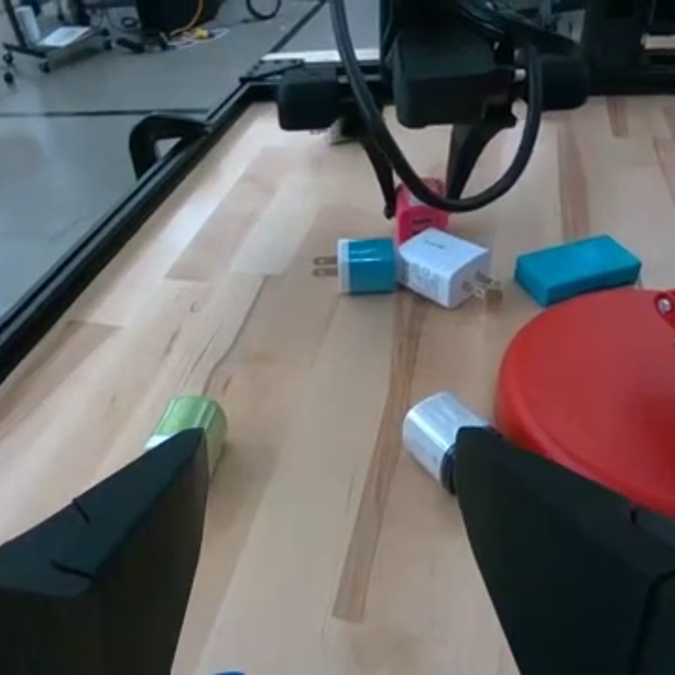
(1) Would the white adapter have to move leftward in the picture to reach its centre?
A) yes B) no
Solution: A)
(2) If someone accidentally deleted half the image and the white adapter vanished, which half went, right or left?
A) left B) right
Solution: B)
